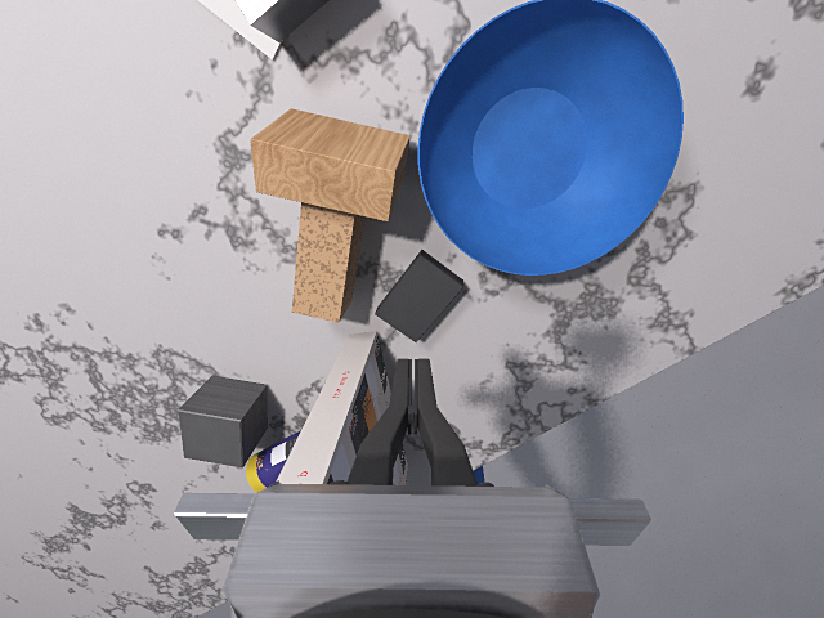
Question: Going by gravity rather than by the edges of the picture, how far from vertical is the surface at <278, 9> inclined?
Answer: 1°.

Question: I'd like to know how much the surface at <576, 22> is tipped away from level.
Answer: 61°.

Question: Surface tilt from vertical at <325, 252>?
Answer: 90°.

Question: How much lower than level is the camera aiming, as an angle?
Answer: 66°.

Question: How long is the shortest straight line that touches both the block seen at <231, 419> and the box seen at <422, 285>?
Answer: 15.6 centimetres.

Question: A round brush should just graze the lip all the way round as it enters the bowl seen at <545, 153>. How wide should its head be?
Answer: 16.7 centimetres.

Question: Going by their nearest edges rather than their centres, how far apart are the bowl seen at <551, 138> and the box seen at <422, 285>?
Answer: 4.1 centimetres.

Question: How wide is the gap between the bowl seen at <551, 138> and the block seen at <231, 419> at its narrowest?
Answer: 25.6 centimetres.

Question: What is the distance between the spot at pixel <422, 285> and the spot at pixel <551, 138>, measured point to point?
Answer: 15.4 centimetres.

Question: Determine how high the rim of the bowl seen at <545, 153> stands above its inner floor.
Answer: 5.5 centimetres.

